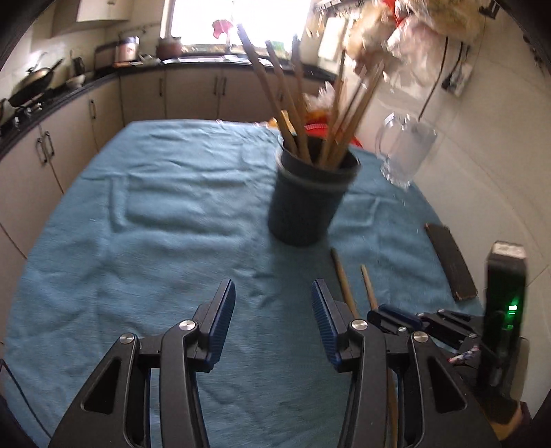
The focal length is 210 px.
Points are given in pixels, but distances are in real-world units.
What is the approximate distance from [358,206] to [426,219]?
181 millimetres

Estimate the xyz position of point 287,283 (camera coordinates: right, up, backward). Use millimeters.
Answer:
(13, -53, -204)

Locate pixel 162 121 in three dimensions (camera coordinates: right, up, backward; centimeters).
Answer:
(-25.6, 24.8, -39.2)

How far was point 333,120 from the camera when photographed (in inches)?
7.76

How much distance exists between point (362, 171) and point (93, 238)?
47.1 cm

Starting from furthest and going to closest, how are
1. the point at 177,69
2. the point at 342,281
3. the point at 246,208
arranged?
the point at 177,69 → the point at 246,208 → the point at 342,281

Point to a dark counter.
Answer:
(88, 86)

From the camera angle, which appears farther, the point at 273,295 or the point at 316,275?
the point at 316,275

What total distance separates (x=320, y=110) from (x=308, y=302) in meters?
1.126

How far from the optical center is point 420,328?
145 mm

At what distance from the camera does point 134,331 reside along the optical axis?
0.449 ft

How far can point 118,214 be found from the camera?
209 mm

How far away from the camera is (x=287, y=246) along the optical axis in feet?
0.769

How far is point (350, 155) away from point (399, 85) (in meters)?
0.708

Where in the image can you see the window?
(238, 20)

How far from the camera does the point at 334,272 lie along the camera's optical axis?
0.224 meters

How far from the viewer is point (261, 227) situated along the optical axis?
0.245m

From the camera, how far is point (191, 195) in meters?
0.256
